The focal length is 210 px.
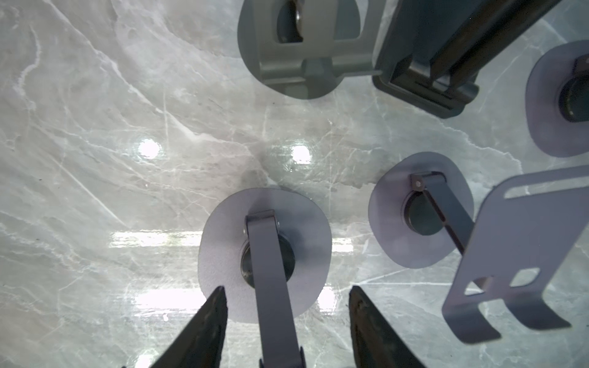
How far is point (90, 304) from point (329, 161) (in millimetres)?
202

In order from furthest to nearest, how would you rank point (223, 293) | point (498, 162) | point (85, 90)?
point (498, 162), point (85, 90), point (223, 293)

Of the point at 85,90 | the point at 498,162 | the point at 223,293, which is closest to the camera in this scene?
the point at 223,293

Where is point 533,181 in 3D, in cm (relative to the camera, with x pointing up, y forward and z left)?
(-0.1, 8.3, -9.9)

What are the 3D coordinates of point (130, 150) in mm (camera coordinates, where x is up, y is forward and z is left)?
(19, 144, 110)

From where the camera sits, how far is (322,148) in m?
0.154

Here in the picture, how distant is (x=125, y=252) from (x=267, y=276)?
0.390ft

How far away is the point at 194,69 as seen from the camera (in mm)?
142

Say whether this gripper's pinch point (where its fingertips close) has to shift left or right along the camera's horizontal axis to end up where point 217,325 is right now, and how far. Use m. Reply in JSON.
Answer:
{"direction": "left", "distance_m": 0.028}

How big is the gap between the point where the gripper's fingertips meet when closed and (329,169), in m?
0.089

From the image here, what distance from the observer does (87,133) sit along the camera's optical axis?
0.462 feet

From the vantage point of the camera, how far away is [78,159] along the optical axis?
14.2 centimetres

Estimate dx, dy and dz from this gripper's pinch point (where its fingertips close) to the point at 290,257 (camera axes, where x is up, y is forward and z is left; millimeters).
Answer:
(8, 26, -1)

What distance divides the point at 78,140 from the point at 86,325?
0.415 feet

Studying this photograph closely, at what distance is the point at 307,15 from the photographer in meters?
0.091

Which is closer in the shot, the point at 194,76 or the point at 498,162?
the point at 194,76

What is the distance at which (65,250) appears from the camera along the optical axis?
0.147 m

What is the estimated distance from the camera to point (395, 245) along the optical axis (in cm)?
16.5

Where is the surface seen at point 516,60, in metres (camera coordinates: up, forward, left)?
(0.085, 0.159, -0.176)

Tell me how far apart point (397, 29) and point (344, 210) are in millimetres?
125

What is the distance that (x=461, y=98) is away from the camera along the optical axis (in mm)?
134

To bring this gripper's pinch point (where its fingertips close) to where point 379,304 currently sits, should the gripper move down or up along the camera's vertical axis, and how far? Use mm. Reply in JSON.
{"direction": "down", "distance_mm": 45}

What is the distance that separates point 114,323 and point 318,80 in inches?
8.87

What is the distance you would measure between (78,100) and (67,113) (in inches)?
0.46

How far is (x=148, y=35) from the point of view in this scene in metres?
0.138

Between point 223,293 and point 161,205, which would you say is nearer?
point 223,293
